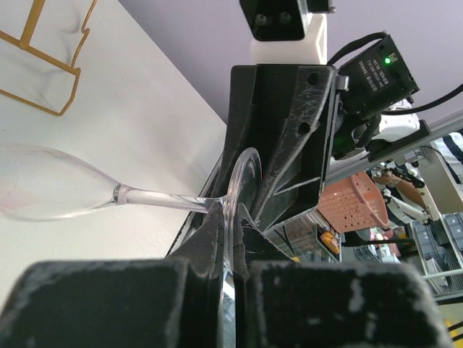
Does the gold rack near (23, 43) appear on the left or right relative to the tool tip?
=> left
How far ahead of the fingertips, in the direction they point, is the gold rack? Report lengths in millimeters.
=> 307 millimeters
